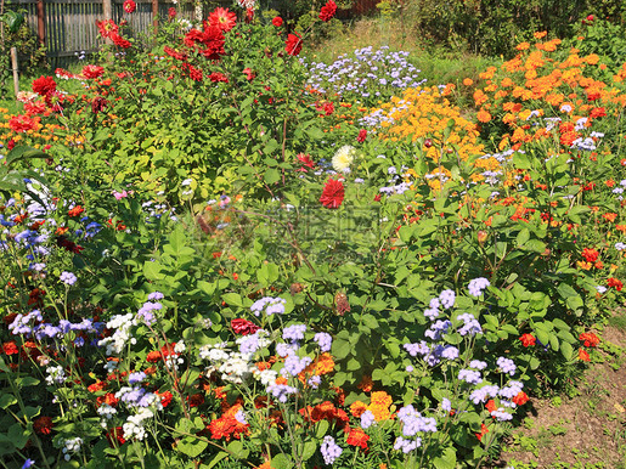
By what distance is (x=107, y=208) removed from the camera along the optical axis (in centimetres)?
297

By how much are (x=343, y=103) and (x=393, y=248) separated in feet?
13.6

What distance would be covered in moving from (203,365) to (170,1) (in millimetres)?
13204

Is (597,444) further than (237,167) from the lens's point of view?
No

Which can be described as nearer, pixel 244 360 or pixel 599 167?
pixel 244 360

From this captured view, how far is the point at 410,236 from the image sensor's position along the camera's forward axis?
247 centimetres

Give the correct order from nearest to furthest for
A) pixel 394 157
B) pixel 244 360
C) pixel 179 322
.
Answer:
pixel 244 360 → pixel 179 322 → pixel 394 157

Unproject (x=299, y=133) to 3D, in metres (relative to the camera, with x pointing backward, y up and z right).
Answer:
(-3.58, 0.55, -0.08)

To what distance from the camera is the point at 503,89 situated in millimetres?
5821

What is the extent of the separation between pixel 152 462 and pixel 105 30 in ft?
11.8

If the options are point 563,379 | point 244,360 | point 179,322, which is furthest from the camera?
point 563,379

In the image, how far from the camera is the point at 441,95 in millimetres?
5945

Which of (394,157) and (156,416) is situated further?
(394,157)

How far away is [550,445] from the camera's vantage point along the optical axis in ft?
8.89

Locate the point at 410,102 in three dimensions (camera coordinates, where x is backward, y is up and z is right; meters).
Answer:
(-6.23, 1.24, 0.91)

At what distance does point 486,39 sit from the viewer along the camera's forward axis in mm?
12274

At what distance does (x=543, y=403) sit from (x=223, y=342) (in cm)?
152

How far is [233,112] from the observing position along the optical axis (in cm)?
444

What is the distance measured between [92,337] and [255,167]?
1.43m

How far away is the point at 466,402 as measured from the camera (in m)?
2.04

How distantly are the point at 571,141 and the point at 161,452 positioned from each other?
264 cm

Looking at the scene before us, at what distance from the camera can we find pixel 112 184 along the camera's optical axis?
3.16 meters

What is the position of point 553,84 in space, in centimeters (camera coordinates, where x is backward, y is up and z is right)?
(-478, 107, 172)
